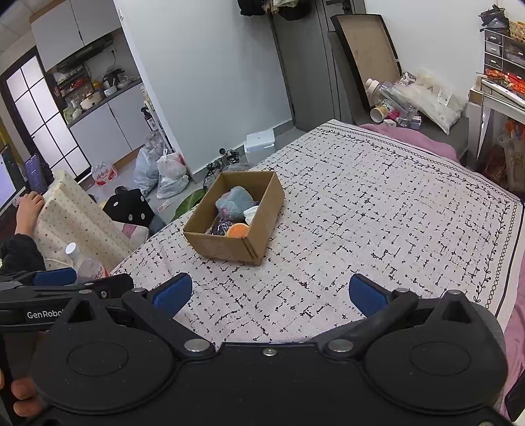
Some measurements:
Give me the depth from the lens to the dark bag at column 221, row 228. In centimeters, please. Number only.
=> 53.6
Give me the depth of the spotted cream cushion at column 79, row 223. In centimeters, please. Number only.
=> 60.9
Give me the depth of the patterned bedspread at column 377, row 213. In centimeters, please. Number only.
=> 50.9
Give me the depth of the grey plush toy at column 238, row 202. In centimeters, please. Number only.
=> 54.8
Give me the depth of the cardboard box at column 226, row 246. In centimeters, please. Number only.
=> 46.5
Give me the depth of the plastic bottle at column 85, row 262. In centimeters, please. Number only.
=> 40.1
